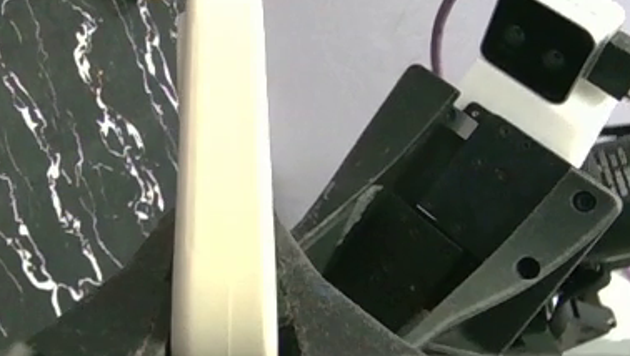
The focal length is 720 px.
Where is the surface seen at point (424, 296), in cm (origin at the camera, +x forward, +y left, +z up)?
(29.5, -4.2, -4.7)

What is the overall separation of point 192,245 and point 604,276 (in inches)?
14.02

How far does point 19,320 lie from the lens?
41.0 centimetres

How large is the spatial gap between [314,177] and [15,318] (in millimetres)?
472

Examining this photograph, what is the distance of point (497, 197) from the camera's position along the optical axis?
0.954 feet

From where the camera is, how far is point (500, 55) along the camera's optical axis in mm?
303

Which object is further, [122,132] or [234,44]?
[122,132]

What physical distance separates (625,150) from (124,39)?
16.49 inches

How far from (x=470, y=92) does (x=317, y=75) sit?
497mm

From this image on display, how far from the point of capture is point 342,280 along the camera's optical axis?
0.30 m

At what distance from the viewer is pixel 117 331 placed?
84 mm

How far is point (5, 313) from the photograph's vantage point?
0.40m

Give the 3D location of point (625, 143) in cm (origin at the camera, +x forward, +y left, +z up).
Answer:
(35.3, -14.4, 1.7)

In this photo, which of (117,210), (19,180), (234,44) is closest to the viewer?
(234,44)

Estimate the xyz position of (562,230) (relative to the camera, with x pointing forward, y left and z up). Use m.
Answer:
(0.268, -0.087, -0.018)

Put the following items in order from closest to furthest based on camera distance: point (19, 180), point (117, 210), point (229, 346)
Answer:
point (229, 346) < point (19, 180) < point (117, 210)

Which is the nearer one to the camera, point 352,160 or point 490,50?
point 352,160

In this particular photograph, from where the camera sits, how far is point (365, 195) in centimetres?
28.0

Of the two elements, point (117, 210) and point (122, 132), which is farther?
point (122, 132)

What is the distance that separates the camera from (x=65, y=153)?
492 millimetres

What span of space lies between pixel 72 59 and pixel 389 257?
13.24 inches

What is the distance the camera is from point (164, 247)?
0.388ft

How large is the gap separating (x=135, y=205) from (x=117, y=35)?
154 mm
